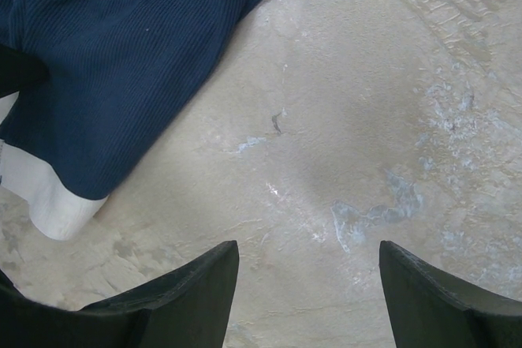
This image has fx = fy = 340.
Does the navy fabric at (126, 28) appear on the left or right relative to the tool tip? Left
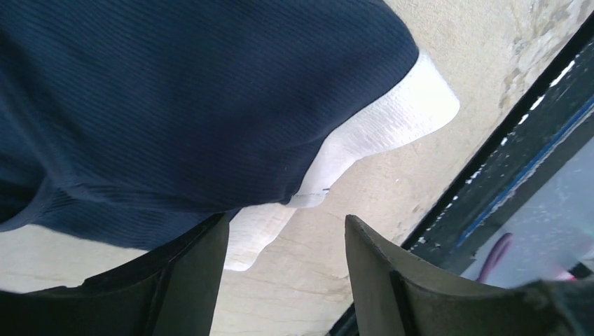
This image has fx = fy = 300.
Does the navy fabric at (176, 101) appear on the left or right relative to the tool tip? Left
